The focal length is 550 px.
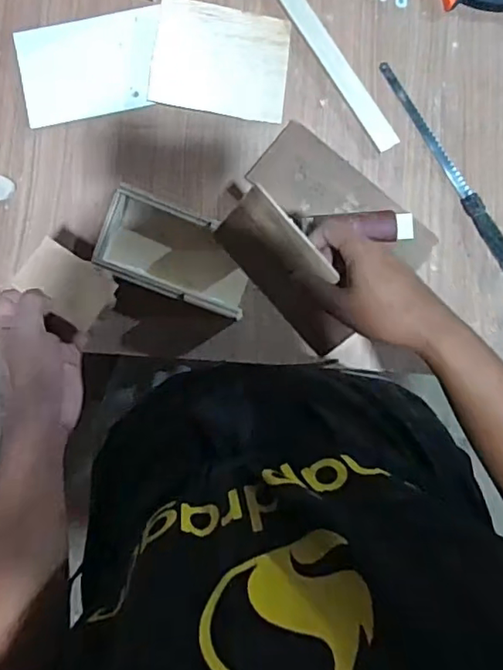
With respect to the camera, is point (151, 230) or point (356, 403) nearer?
point (356, 403)

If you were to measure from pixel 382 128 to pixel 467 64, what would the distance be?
0.468 ft

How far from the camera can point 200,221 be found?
2.077 feet

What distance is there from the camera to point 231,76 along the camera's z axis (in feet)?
2.000

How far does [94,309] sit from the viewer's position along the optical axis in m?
0.486

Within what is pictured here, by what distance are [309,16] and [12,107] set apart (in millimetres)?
385

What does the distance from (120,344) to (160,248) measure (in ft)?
0.392

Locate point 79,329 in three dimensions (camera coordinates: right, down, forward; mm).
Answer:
(-149, -11, 481)

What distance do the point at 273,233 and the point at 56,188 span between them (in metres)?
0.318

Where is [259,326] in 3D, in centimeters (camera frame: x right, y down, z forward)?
(0.9, -2.0, 68.0)

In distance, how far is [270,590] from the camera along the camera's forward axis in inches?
11.72

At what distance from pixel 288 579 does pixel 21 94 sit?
23.27 inches

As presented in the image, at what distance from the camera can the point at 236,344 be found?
0.683m

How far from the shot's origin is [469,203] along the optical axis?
25.62 inches

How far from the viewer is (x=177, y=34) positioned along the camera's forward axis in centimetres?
58.7

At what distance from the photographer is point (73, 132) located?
2.043 ft

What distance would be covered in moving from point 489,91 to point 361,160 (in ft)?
0.610

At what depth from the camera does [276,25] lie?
1.995 ft

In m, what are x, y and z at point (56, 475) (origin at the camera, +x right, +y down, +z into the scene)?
(-0.147, 0.096, 0.444)
